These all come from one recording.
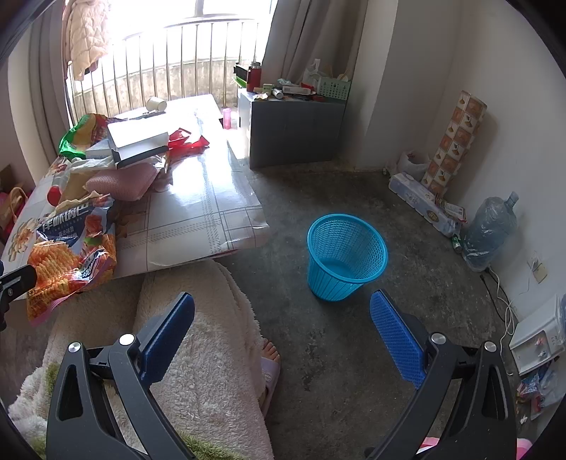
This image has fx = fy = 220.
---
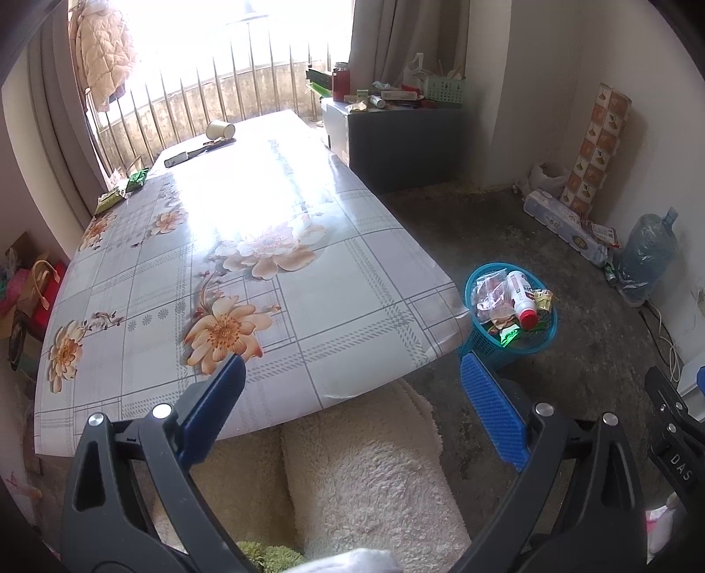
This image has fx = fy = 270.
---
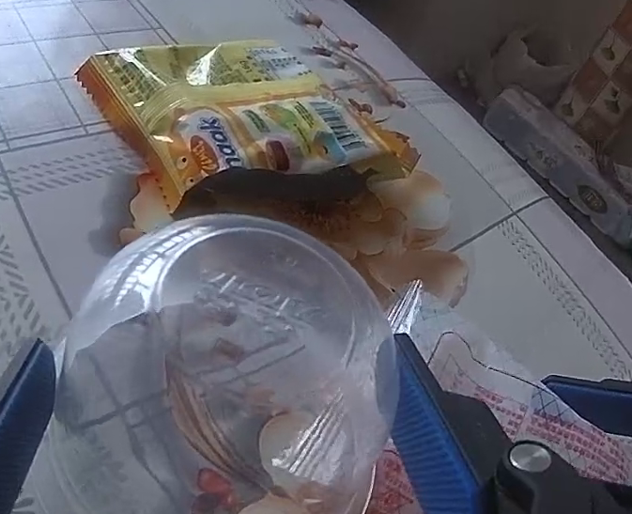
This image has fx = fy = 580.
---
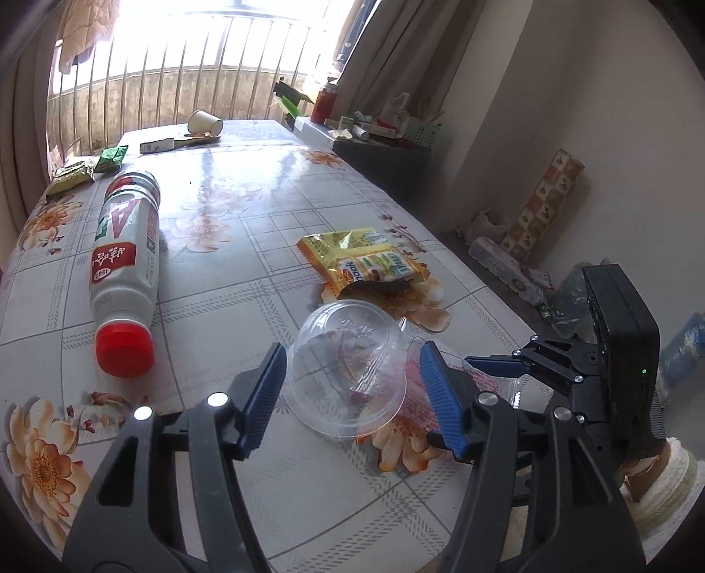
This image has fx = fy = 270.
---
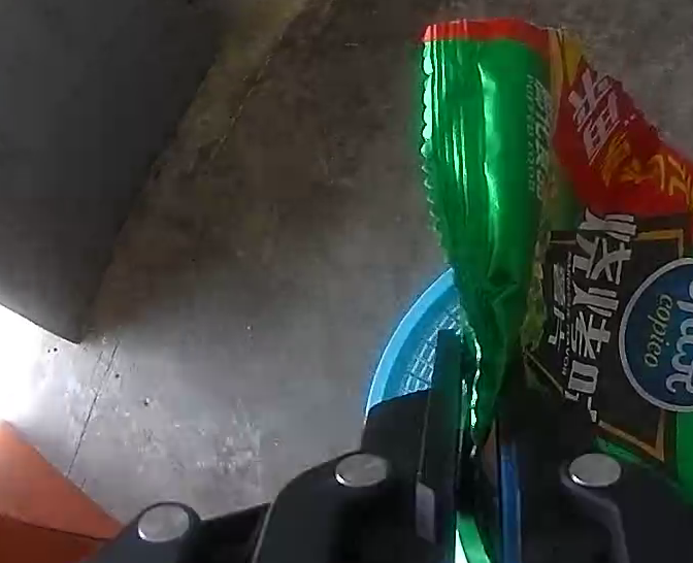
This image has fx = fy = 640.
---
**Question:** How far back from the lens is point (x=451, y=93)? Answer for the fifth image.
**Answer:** Maybe 4.5 inches.

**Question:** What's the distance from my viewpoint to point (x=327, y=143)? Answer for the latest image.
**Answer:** Around 32.5 inches.

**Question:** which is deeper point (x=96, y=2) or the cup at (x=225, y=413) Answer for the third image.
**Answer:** Point (x=96, y=2) is deeper.

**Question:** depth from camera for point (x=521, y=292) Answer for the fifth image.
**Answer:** 4.1 inches, roughly.

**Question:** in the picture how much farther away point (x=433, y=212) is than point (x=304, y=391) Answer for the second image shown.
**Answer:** Looks like 36.7 inches.

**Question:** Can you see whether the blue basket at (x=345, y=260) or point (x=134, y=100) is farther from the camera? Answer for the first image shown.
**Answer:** The more distant is point (x=134, y=100).

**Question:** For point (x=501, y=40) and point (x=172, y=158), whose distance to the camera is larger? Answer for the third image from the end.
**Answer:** I think point (x=501, y=40).

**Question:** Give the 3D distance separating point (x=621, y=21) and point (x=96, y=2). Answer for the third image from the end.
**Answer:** Approximately 56.8 inches.

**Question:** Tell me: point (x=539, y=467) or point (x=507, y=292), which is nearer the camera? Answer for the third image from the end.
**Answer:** Closer: point (x=539, y=467)

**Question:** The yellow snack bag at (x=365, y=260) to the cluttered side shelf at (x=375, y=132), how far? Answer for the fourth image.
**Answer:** Approximately 40.3 inches.

